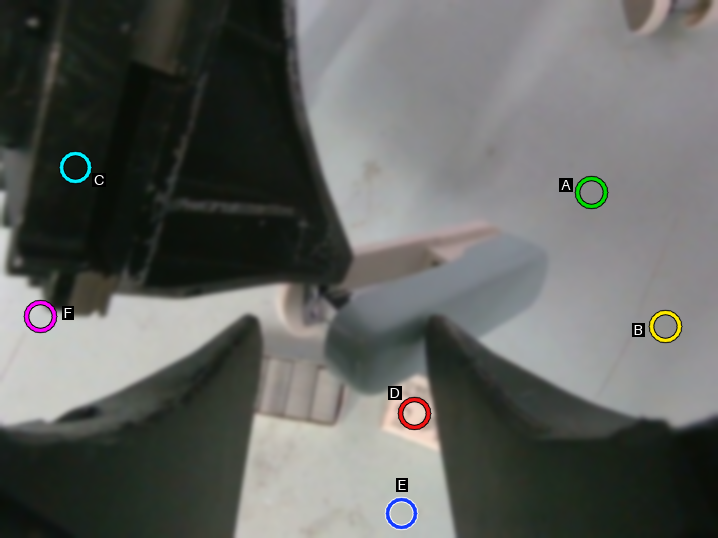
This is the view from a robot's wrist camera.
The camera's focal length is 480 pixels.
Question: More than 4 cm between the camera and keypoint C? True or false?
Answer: true

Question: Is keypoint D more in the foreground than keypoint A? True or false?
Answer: true

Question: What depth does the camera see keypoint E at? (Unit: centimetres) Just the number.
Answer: 24

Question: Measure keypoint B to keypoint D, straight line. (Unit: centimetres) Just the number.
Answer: 15

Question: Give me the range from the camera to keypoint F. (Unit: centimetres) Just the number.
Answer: 26

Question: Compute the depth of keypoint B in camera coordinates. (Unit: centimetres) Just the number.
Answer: 26

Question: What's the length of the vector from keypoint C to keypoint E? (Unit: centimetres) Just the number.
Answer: 22

